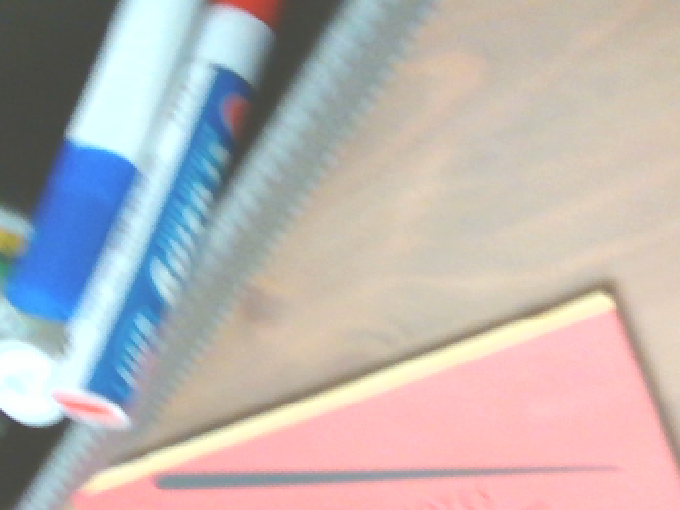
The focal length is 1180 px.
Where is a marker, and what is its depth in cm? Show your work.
Pixel: (151, 249)
Endpoints: (146, 168), (215, 196)
Span in pixels = sqrt((215 - 146)^2 + (196 - 168)^2) = 74 px
True span ≈ 1.4 cm
Depth = focal length * true span / span in pixels = 1180 * 1.4 / 74 = 22.3 cm
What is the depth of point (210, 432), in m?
0.346
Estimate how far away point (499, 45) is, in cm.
28.0
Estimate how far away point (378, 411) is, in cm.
32.4
